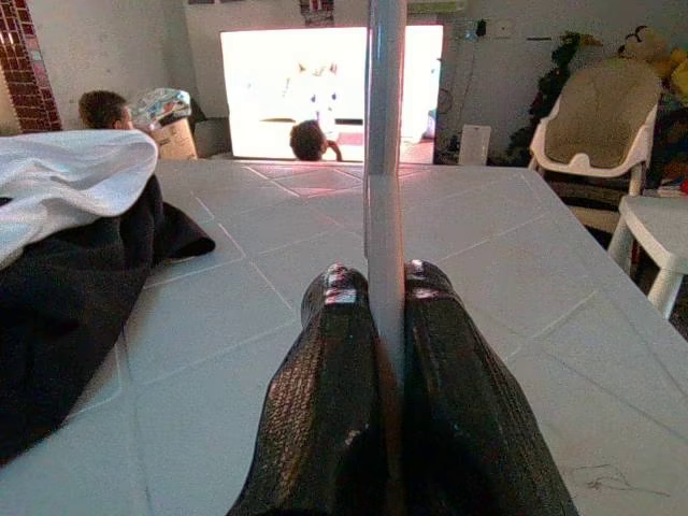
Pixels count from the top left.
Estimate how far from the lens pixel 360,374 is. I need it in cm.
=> approximately 6.3 cm
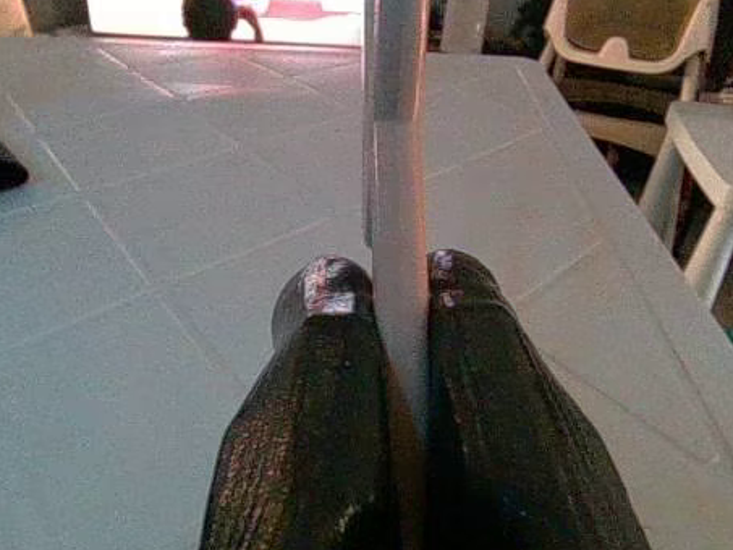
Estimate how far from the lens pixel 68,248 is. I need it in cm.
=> approximately 29.0 cm
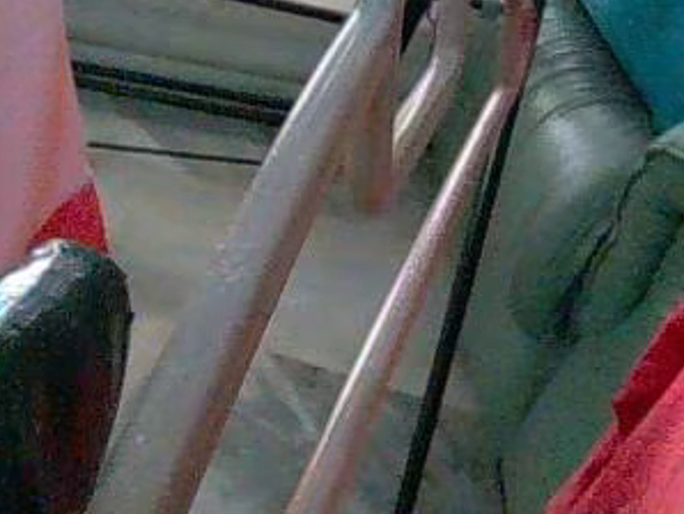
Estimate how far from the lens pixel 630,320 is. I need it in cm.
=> approximately 79.4 cm
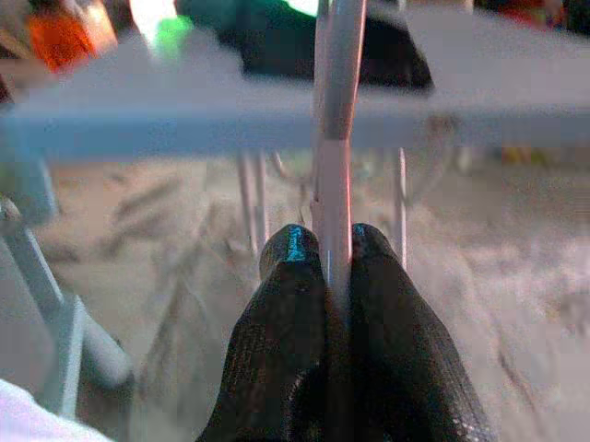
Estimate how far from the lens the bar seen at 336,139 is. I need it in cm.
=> approximately 8.6 cm
